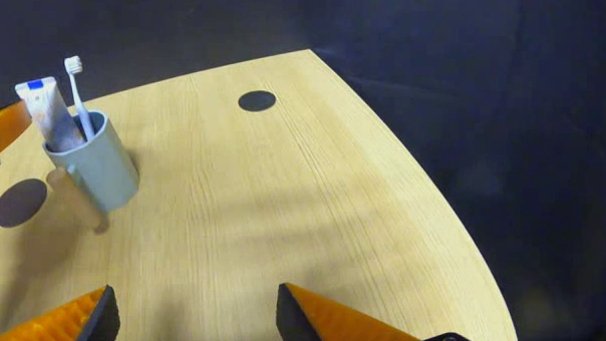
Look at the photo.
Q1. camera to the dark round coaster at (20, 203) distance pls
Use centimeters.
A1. 28.5 centimeters

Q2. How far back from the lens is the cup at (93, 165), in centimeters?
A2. 24.7 centimeters

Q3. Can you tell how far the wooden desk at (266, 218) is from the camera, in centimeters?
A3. 29.1 centimeters

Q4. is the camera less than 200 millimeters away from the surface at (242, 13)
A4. nope

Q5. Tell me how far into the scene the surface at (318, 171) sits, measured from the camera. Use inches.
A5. 13.2 inches

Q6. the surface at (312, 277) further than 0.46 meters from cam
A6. nope

